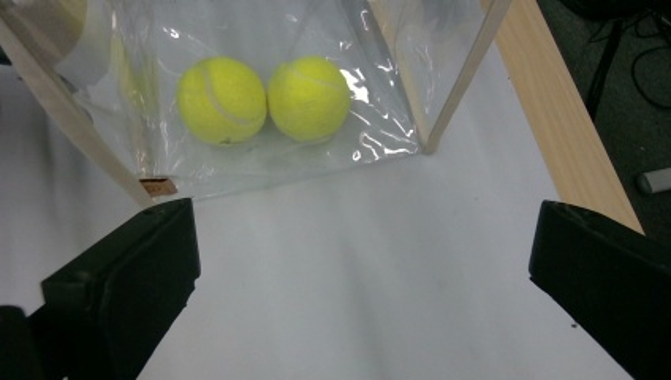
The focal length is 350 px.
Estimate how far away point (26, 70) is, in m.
0.126
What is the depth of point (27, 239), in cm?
25.3
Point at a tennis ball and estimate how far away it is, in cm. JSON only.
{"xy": [220, 87], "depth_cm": 24.2}
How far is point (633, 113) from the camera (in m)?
1.224
